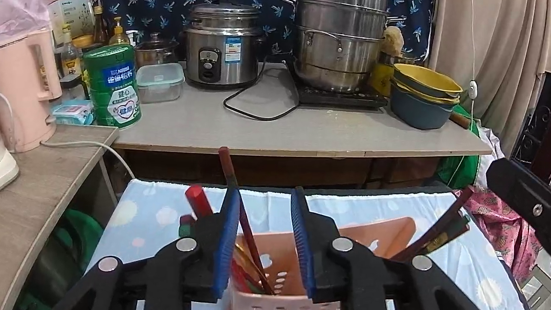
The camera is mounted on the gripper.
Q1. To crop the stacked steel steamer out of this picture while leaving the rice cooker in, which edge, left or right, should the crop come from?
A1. right

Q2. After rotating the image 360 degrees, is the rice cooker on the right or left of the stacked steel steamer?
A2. left

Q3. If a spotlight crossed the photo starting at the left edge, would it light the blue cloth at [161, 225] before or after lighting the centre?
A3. before

